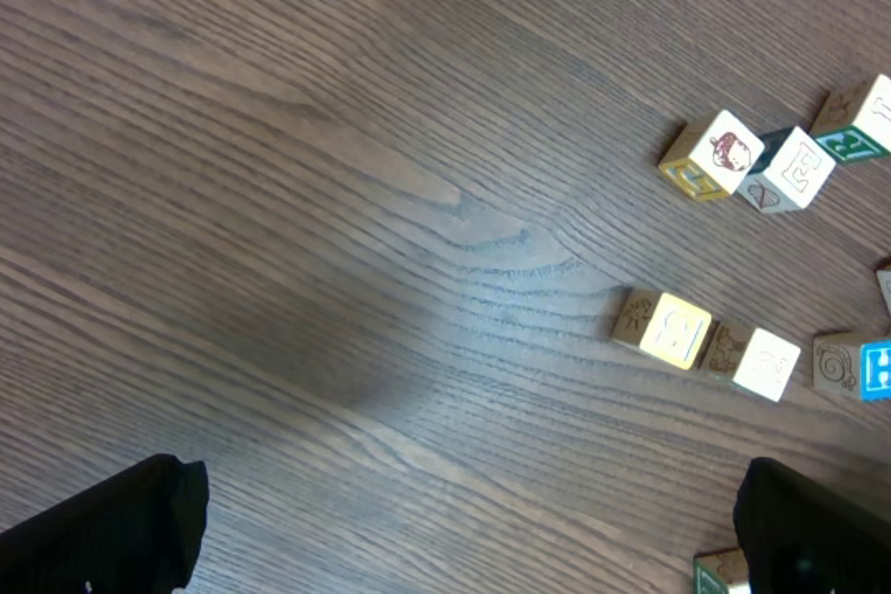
Input: how much to nudge the hand left or right for the yellow cube at column 664, row 324
[A] right: 4.1 inches
[B] left: 4.1 inches
Output: A
Input: remaining TCP advance to the yellow cube at column 664, row 324?
[A] 14.7 inches
[B] 6.2 inches
[C] 22.5 inches
[D] 9.6 inches
Output: B
